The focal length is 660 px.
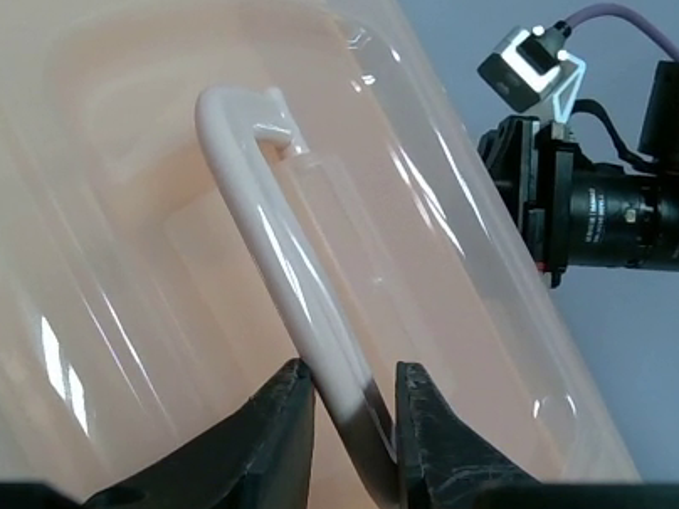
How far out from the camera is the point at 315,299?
0.137 metres

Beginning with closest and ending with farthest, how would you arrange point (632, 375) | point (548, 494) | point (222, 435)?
1. point (548, 494)
2. point (222, 435)
3. point (632, 375)

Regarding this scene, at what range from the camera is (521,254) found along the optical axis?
0.351m

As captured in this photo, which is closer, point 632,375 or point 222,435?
point 222,435

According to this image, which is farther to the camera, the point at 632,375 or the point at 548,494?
the point at 632,375

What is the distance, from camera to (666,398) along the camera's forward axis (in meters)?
0.610

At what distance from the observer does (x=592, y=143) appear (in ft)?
1.786

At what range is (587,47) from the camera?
1.722 feet

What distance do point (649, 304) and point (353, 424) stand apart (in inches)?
20.78

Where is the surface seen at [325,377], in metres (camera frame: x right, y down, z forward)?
(-0.003, 0.025, 0.134)

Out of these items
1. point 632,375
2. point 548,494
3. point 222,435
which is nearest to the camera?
point 548,494

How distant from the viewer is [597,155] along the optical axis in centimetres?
54.3

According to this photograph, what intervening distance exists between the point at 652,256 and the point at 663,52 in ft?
0.714

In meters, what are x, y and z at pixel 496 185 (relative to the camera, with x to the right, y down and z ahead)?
(0.087, -0.037, 0.362)

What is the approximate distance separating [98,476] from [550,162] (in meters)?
0.273

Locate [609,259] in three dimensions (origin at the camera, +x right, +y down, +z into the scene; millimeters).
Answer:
(152, 3, 363)

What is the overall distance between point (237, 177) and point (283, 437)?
0.202ft

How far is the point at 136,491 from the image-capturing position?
0.076m

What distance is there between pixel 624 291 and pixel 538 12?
0.255 m

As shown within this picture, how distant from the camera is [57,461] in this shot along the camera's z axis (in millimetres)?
180

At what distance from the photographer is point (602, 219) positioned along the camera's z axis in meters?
0.353
